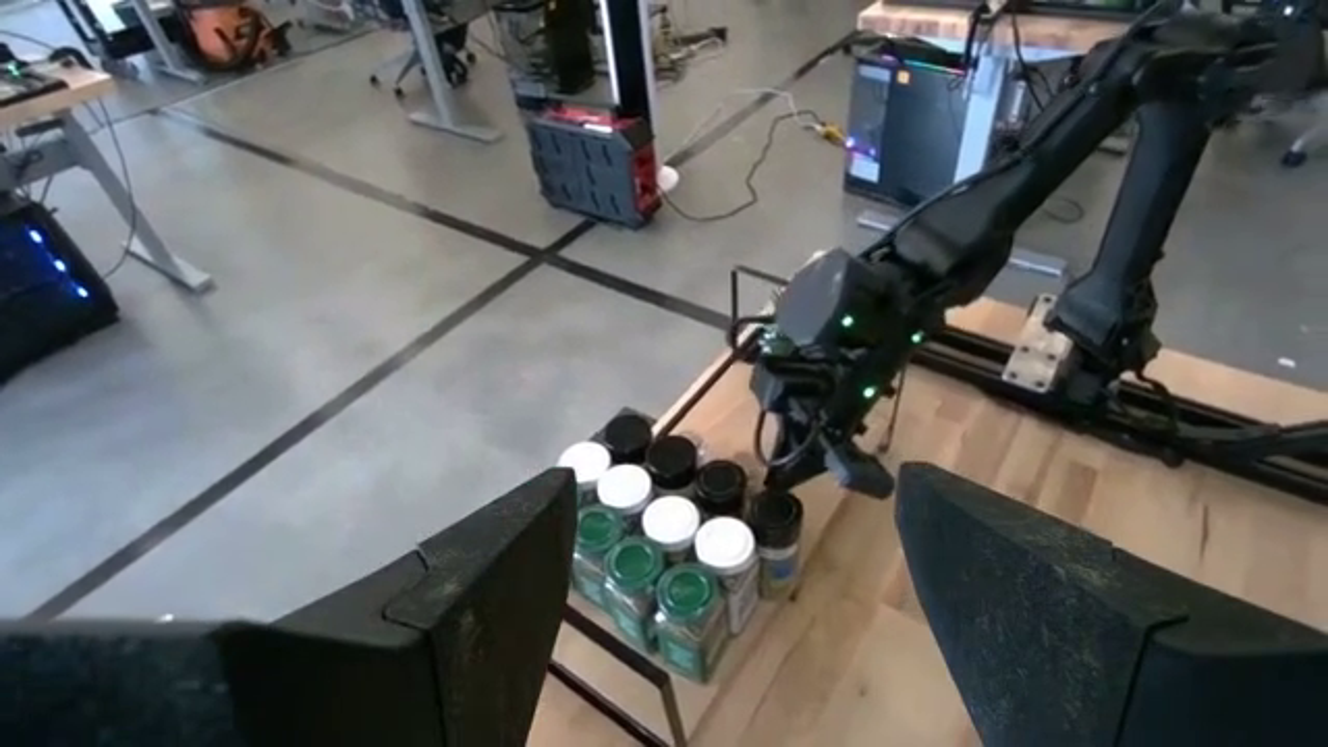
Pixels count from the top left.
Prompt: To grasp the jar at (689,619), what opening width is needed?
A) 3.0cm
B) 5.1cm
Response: B

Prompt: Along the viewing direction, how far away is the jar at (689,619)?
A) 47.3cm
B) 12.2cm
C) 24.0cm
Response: A

